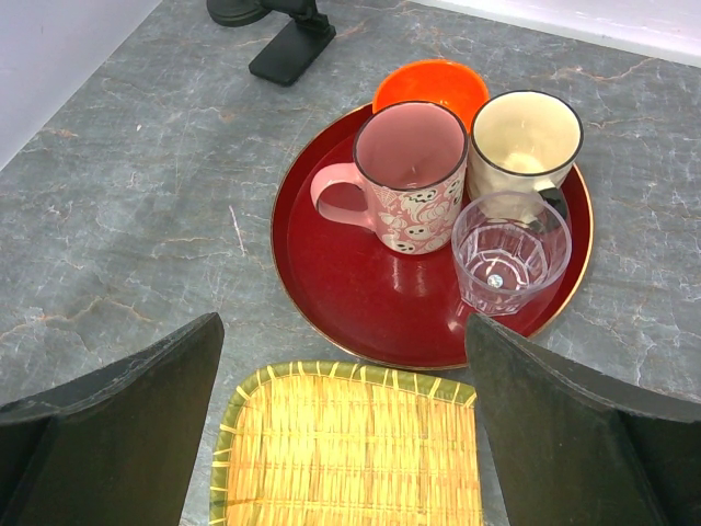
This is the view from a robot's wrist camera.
### Along the approach axis only, how far from the fingertips to the small orange bowl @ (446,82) in mm?
344 mm

### Is the red tray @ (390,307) beyond where the jaws end up after a 83 mm advance along their pointing direction?
yes

### Give me the side offset to the red tray, measured from the fingertips. Measure in mm.
right 42 mm

### Do I correct left or right to get aligned with the small orange bowl?
right

